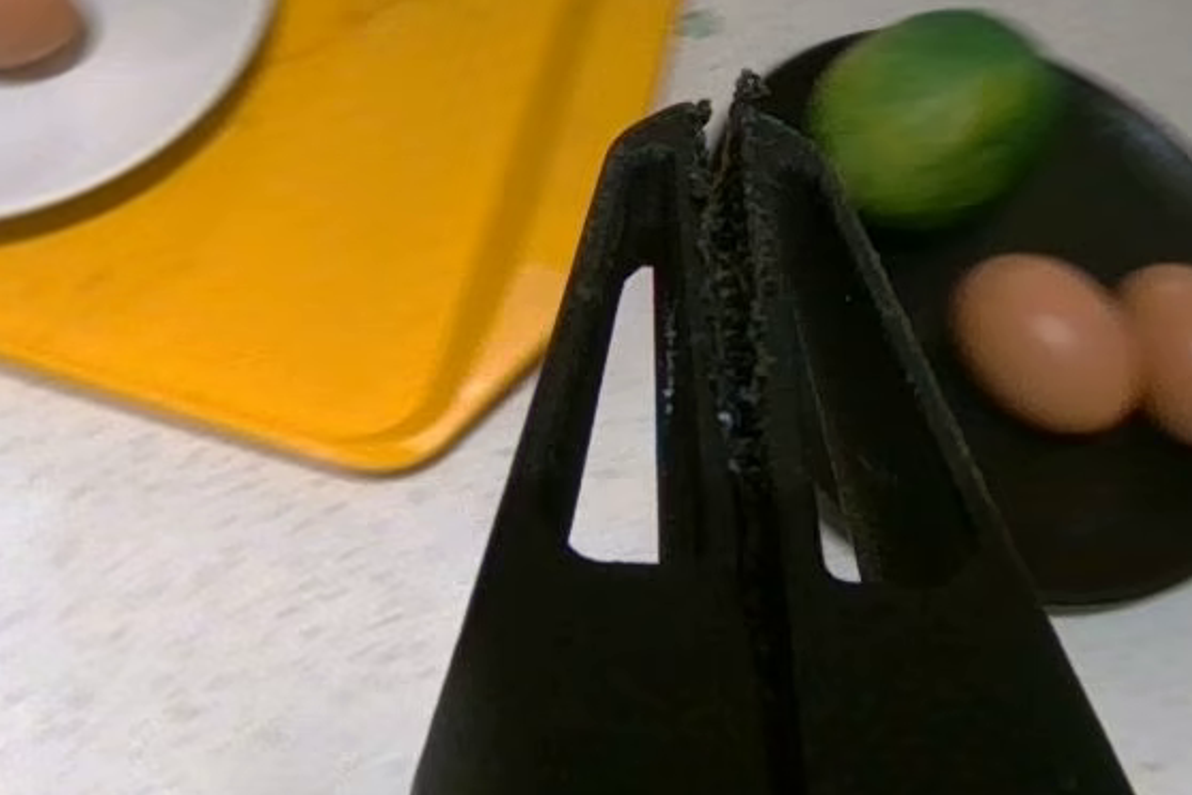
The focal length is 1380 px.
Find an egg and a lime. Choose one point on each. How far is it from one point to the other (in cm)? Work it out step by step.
Egg: pixel (1043, 336), depth ≈ 39.5 cm
Lime: pixel (938, 97), depth ≈ 39.9 cm
Offset across the image ≈ 7.5 cm
Depth offset = 39.9 - 39.5 = 0.4 cm
Distance = √(offset across the image² + depth offset²) = √(7.5² + 0.4²) = 7.5 cm
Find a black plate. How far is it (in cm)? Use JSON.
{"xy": [1128, 507], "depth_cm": 40.6}
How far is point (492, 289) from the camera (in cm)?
39.5
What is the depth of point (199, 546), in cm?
35.7
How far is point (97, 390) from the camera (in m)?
0.364
